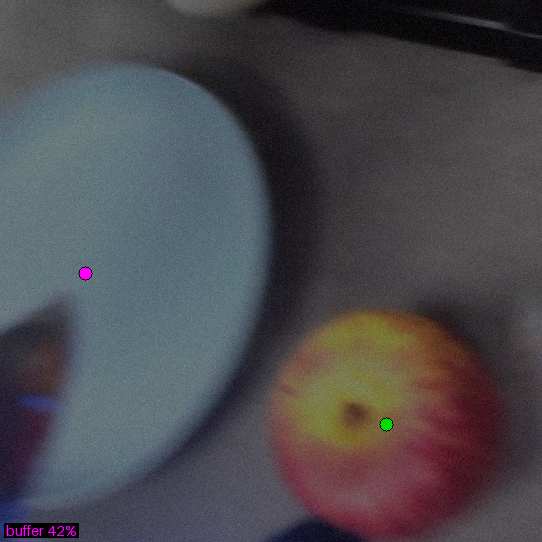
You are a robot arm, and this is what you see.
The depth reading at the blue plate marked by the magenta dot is 378 mm.
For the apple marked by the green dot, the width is 77 mm.
